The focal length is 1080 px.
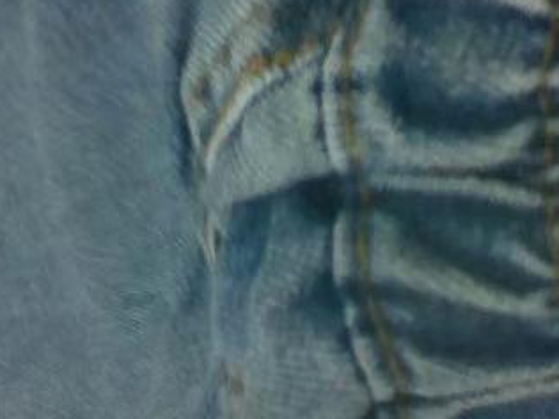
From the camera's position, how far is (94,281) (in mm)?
215

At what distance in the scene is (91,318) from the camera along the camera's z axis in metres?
0.218

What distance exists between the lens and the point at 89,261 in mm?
214

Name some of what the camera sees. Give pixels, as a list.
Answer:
- waistband (549, 148)

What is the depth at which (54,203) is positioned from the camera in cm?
21.6

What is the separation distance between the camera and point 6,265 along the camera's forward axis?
0.233 meters

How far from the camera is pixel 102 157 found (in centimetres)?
20.4

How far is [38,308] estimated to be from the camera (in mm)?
229

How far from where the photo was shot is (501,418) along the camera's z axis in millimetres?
148
